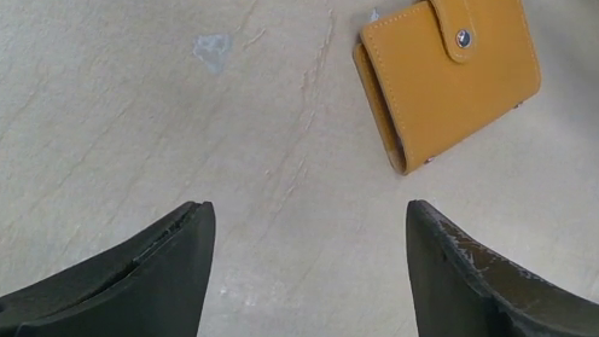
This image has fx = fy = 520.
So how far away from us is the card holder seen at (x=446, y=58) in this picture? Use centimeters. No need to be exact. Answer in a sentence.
It's roughly 27 cm from the lens.
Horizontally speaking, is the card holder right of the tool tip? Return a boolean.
True
